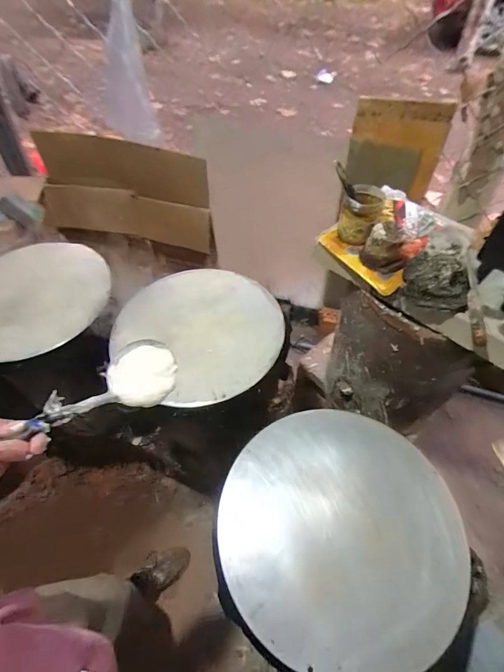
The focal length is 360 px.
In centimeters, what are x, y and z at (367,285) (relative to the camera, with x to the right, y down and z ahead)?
(24.4, -10.8, 77.1)

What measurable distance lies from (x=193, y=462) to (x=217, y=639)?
56.9 cm

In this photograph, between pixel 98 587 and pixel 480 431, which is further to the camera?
pixel 480 431

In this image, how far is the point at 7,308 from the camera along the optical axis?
877 mm

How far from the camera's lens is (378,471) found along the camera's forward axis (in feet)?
2.053

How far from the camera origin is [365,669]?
1.594 ft

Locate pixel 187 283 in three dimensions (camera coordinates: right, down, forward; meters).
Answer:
(-0.161, -0.131, 0.911)

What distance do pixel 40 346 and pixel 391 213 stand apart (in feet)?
2.792

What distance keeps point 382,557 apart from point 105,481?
1147mm

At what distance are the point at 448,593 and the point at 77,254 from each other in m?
1.009

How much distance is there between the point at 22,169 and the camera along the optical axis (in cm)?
180.7

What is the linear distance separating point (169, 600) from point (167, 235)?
1.418 m

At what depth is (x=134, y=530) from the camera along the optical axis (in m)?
1.307

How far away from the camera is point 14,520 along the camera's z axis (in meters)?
1.302

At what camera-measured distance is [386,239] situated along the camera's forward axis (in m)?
0.708

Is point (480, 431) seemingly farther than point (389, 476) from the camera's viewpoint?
Yes

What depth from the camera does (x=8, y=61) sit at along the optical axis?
4.527 feet

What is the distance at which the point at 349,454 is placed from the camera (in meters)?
0.645

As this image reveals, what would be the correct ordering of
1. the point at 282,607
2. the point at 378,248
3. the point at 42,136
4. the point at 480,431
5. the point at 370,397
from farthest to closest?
the point at 42,136 → the point at 480,431 → the point at 370,397 → the point at 378,248 → the point at 282,607

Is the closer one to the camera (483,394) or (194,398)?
(194,398)

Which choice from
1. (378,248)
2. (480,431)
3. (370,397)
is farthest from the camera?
(480,431)

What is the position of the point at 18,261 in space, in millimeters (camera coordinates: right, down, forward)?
(-589, -188, 917)

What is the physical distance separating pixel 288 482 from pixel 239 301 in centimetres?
42.0
